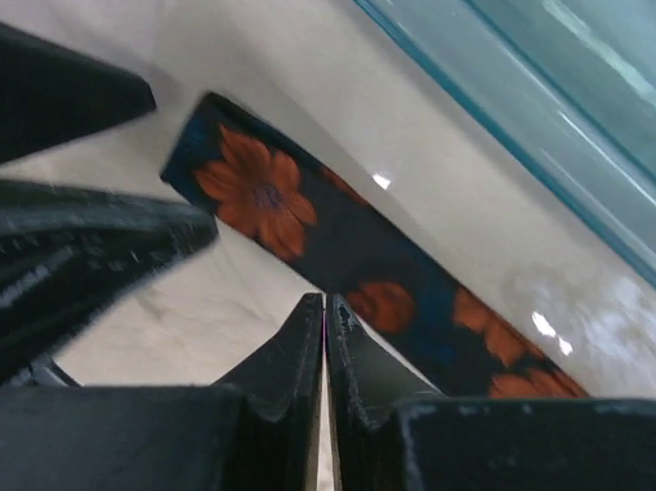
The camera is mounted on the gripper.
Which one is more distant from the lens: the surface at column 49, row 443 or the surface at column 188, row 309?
the surface at column 188, row 309

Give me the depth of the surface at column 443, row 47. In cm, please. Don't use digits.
sixteen centimetres

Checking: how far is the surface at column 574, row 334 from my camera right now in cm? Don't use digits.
eighteen centimetres

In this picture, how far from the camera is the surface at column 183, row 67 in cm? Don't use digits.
eighteen centimetres

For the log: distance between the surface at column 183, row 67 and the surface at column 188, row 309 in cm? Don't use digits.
ten centimetres

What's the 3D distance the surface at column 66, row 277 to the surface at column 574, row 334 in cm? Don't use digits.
sixteen centimetres

